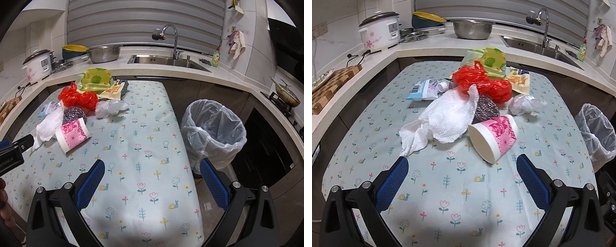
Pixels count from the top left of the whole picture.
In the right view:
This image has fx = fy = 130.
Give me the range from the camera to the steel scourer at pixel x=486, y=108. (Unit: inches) About 10.9 in
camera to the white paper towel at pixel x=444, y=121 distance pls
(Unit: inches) About 9.7 in
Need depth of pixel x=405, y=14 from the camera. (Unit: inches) About 31.0 in
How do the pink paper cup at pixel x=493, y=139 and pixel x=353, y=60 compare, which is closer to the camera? The pink paper cup at pixel x=493, y=139
